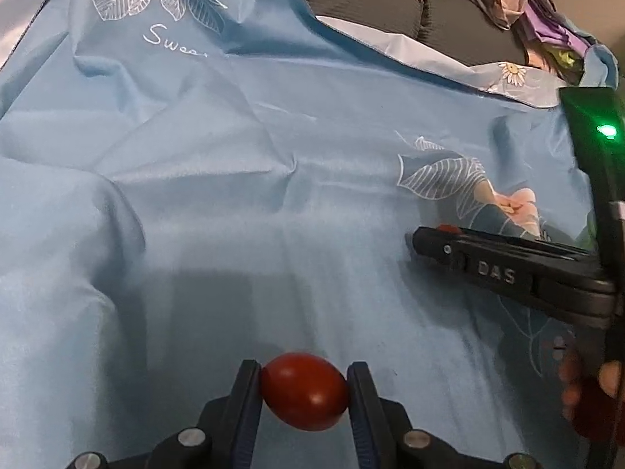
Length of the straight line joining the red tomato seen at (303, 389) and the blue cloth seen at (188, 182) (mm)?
130
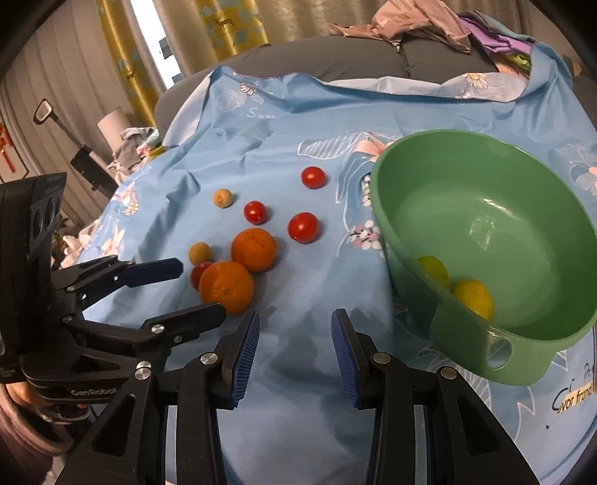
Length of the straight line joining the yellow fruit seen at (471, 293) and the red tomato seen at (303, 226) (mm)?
149
